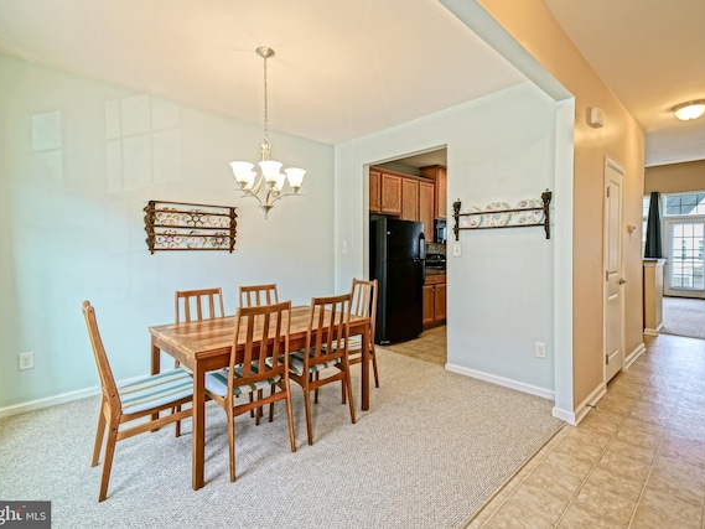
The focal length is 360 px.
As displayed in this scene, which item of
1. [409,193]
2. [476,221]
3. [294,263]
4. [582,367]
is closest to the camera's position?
[582,367]

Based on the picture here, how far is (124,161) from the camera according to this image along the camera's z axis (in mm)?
3139

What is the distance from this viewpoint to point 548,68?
207 centimetres

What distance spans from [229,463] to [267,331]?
0.72m

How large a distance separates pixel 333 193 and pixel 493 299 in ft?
8.27

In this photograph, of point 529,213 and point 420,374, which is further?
point 420,374

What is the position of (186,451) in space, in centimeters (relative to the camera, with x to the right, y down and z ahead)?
(-99, 112, 217)

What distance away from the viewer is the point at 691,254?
7673 millimetres

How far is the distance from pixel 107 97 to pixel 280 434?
119 inches

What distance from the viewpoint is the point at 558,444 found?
2205 mm

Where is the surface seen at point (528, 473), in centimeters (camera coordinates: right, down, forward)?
(96, 114, 192)

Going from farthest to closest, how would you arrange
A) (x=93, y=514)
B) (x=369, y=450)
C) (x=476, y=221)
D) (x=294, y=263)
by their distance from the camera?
(x=294, y=263)
(x=476, y=221)
(x=369, y=450)
(x=93, y=514)

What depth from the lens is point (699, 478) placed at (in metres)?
1.85

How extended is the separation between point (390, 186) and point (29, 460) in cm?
449

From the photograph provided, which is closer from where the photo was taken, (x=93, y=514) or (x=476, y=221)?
(x=93, y=514)

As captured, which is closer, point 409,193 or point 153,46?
point 153,46

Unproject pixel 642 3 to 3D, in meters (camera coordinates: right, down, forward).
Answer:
(1.62, -1.46, 1.96)

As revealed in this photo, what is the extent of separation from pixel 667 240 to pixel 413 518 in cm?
954

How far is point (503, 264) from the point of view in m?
3.13

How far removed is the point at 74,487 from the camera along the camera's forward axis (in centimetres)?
185

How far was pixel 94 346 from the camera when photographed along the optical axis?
173 cm

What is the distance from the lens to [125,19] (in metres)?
2.19

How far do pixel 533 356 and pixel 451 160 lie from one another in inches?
76.9
